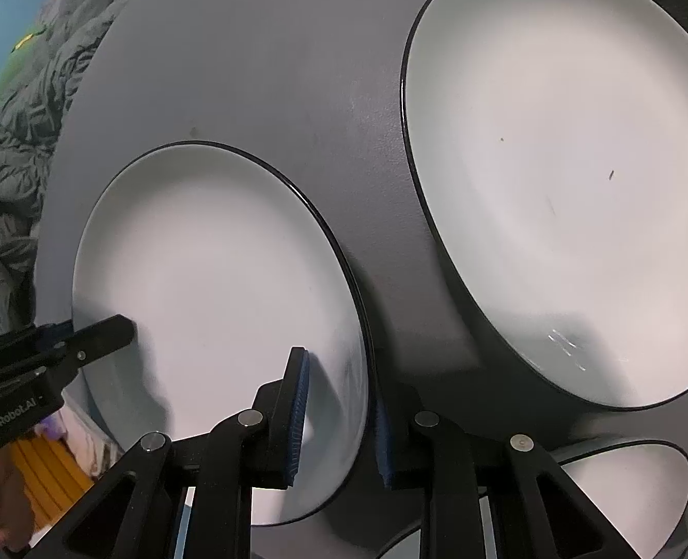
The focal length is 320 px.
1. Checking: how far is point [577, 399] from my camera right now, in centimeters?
10.3
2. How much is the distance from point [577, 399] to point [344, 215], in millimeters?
129
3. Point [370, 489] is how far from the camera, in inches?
5.2
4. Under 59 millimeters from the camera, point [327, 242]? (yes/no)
no
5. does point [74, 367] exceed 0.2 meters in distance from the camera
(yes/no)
no
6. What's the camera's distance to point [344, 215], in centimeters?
12.6
